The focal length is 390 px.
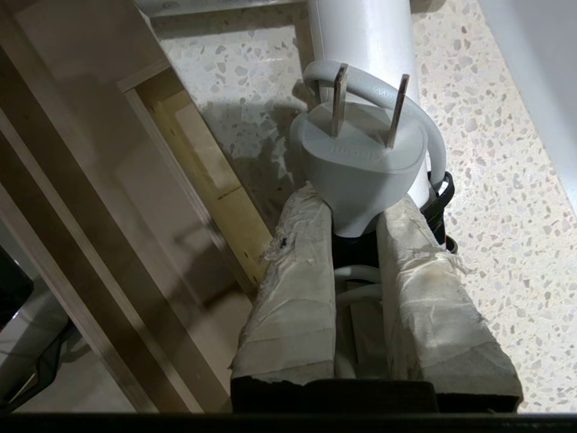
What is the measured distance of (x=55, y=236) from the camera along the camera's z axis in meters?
0.608

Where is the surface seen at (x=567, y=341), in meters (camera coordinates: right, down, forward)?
(0.149, 0.066, 0.195)

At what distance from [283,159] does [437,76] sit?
0.084 m

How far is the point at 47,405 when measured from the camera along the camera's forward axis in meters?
0.960

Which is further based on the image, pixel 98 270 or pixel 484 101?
pixel 98 270

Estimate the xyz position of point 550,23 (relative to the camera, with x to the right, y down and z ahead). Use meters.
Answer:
(0.244, -0.179, 0.342)

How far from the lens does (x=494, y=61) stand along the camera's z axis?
183 millimetres

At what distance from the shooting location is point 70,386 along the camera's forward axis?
95.5 centimetres

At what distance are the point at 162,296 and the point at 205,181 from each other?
22.1 centimetres

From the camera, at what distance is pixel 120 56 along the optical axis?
2.123ft

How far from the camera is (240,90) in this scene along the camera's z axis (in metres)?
0.184

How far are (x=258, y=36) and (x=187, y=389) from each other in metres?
0.647

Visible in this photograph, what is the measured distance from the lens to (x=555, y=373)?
0.195m

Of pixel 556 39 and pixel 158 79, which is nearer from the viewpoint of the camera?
pixel 556 39

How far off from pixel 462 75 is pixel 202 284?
0.612 meters

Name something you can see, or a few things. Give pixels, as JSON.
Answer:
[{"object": "white plug", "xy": [356, 162]}]

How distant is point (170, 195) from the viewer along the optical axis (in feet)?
2.248
